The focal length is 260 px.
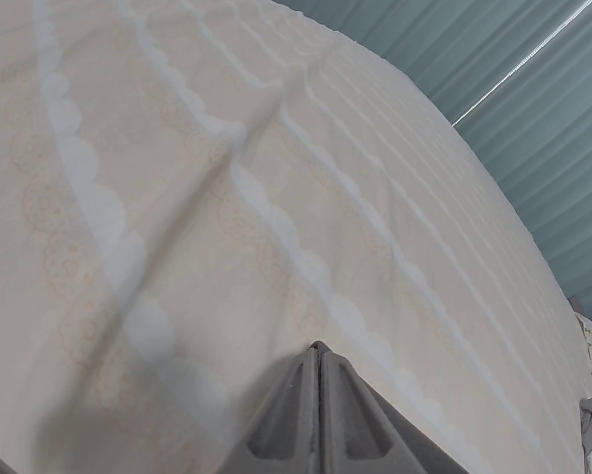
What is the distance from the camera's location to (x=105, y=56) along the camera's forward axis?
0.116m

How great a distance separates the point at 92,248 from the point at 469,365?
0.786ft

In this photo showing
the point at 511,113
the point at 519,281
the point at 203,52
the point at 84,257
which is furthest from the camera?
the point at 511,113

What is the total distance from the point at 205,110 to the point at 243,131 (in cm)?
2.7

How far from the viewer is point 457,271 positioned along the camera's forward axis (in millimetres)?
223

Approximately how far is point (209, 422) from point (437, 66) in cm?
164.8

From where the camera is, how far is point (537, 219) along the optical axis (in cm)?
107.8

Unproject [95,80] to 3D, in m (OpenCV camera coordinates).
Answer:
(-0.110, -0.082, 0.106)

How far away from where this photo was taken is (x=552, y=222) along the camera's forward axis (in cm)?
102.1

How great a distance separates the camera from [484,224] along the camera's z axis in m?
0.382

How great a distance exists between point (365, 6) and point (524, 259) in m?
1.623

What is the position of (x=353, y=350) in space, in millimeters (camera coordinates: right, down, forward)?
(27, 55, 117)

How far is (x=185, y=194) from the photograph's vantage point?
0.105m

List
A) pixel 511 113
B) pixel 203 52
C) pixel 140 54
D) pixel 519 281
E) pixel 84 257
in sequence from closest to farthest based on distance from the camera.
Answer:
1. pixel 84 257
2. pixel 140 54
3. pixel 203 52
4. pixel 519 281
5. pixel 511 113

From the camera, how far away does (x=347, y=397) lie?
0.069 metres

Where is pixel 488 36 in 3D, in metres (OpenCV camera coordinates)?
(0.968, -1.027, 0.884)

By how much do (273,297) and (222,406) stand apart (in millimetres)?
47

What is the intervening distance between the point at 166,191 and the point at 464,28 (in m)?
1.646

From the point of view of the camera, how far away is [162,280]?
0.086 meters

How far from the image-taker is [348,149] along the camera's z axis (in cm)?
21.4

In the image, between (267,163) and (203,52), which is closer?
(267,163)

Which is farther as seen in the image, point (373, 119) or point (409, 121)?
point (409, 121)
